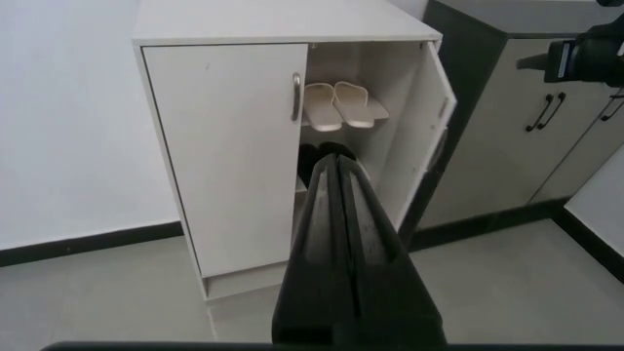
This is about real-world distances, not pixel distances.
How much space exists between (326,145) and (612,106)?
23.66 inches

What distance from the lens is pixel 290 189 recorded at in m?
0.512

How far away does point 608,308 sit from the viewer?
0.784 metres

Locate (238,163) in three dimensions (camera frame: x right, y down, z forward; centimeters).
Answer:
(-9.9, -2.2, 44.1)

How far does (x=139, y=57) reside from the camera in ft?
1.027

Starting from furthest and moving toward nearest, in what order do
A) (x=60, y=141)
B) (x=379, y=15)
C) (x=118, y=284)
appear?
(x=118, y=284), (x=60, y=141), (x=379, y=15)

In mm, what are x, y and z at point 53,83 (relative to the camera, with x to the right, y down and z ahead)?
(-399, -149, 492)

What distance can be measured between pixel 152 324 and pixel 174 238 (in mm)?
203

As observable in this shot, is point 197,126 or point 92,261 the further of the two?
point 92,261

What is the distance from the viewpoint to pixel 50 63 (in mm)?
474

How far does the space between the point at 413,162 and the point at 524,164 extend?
356mm

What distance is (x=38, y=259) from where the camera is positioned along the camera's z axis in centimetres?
70.2

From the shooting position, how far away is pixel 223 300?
68.5cm

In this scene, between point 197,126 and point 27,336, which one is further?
point 27,336

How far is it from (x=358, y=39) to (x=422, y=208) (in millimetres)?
427

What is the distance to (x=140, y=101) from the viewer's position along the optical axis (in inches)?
21.47

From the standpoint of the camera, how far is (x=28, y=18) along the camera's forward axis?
43.4cm

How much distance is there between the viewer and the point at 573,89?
0.577 metres

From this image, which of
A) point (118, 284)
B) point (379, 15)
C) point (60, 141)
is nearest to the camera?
point (379, 15)

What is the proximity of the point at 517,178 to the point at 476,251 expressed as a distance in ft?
0.742

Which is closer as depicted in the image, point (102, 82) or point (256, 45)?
point (256, 45)

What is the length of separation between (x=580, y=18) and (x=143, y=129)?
0.843m

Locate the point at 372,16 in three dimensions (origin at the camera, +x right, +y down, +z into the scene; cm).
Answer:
(8.6, -22.4, 43.6)
